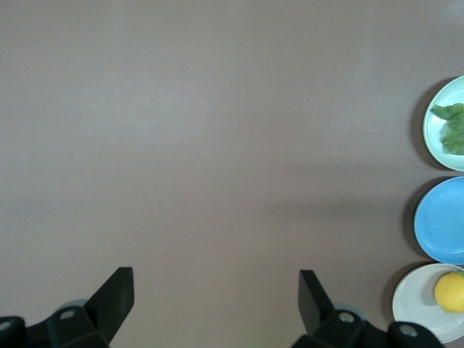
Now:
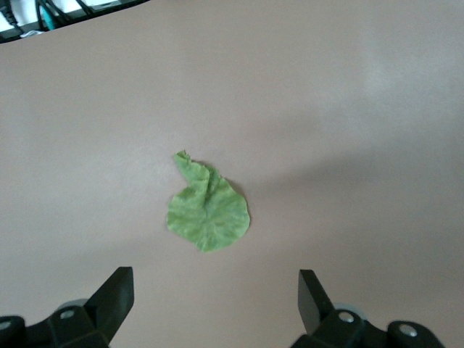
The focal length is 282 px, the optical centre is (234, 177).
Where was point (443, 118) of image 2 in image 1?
[399, 90]
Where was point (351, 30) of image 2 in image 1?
[360, 13]
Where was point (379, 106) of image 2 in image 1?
[362, 69]
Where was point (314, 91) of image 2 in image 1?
[324, 46]
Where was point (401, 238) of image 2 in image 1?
[350, 161]
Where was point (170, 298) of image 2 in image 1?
[190, 156]
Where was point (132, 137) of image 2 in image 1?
[198, 40]
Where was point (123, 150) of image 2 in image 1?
[190, 47]
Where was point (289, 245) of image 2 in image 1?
[277, 143]
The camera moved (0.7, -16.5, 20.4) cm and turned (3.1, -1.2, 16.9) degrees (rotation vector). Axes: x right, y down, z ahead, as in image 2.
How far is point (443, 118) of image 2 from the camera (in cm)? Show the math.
Match in image 1: (399, 90)
Lens distortion: small
Corrected for the turn = (399, 90) rotated by (-3.1, 1.2, -16.9) degrees = (374, 61)
Parallax in x = 374 − 443 = -69 px
Pixels from centre = 374 − 234 = 140 px
Depth = (focal length × move right − pixels from centre × move ahead) ÷ parallax = (282 × 0.7 − 140 × 20.4) ÷ (-69) = (197.4 − 2856) ÷ (-69) = -2658.6 ÷ (-69) = 38.5 cm
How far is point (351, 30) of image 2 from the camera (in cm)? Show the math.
Match in image 1: (360, 13)
Lens distortion: small
Corrected for the turn = (360, 13) rotated by (-3.1, 1.2, -16.9) degrees = (313, 2)
Parallax in x = 313 − 351 = -38 px
Pixels from centre = 313 − 234 = 79 px
Depth = (focal length × move right − pixels from centre × move ahead) ÷ parallax = (282 × 0.7 − 79 × 20.4) ÷ (-38) = (197.4 − 1611.6) ÷ (-38) = -1414.2 ÷ (-38) = 37.2 cm
